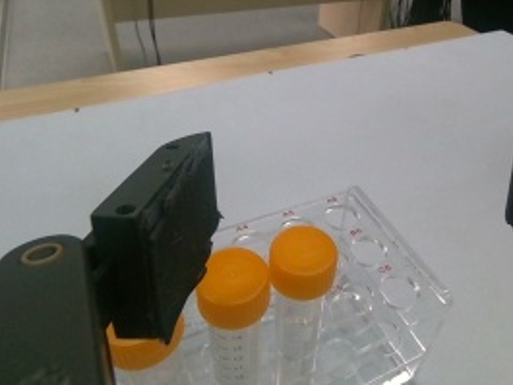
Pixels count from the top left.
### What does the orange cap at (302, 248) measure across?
1.9 cm

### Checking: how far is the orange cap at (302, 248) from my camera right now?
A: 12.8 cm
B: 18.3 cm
A

